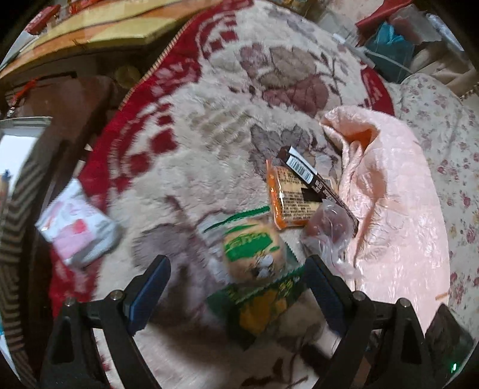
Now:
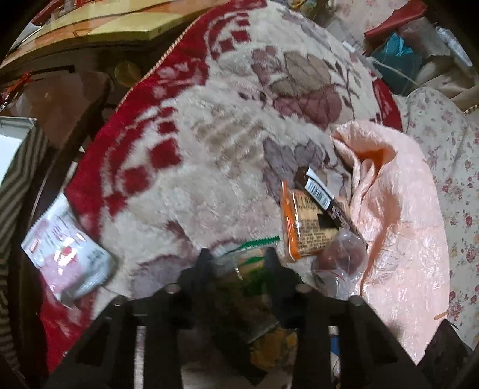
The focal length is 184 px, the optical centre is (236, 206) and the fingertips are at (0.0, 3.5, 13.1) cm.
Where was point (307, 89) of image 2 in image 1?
[293, 80]
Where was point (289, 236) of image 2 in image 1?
[273, 206]
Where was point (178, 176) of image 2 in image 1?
[175, 158]
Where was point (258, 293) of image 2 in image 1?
[243, 257]
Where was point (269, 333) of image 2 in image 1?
[259, 296]
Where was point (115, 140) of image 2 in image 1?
[120, 133]
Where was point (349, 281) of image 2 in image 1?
[333, 247]
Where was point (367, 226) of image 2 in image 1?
[357, 204]
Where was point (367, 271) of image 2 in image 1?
[359, 246]
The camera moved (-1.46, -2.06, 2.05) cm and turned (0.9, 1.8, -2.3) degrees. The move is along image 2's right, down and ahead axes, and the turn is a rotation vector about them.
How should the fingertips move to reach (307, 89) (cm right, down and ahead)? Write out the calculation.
Match in image 1: (293, 80)
Lens distortion: large, but it mostly cancels out here
With the camera's turn undone = (293, 80) rotated by (-0.9, -1.8, 2.3) degrees = (291, 88)
Parallax in x = 291 - 307 = -16 px
Pixels from centre = 291 - 236 = 55 px
Depth = (focal length * move right - pixels from centre * move ahead) / parallax = (184 * (-1.46) - 55 * 2.05) / (-16) = (-268.64 - 112.75) / (-16) = -381.39 / (-16) = 23.8 cm
Right of the camera: about 11.5 cm
Down from the camera: about -18.9 cm
From the fingertips = (right, down, depth) - fingertips = (11.5, -18.9, 23.8) - (0.0, 3.5, 13.1) = (11.5, -22.4, 10.7) cm
Between the fingers? no
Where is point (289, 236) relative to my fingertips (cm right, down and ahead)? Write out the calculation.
Match in image 1: (273, 206)
Lens distortion: small
With the camera's turn undone = (273, 206) rotated by (-0.9, -1.8, 2.3) degrees = (267, 210)
Parallax in y = 210 - 236 = -26 px
Pixels from centre = 210 - 206 = 4 px
Depth = (focal length * move down - pixels from centre * move ahead) / parallax = (184 * (-2.06) - 4 * 2.05) / (-26) = (-379.04 - 8.2) / (-26) = -387.24 / (-26) = 14.9 cm
Right of the camera = (x - centre x) * depth / focal length = (289 - 236) * 14.9 / 184 = 4.3 cm
Down from the camera = (y - centre y) * depth / focal length = (236 - 206) * 14.9 / 184 = 2.4 cm
From the fingertips = (right, down, depth) - fingertips = (4.3, 2.4, 14.9) - (0.0, 3.5, 13.1) = (4.3, -1.1, 1.8) cm
Between the fingers? no
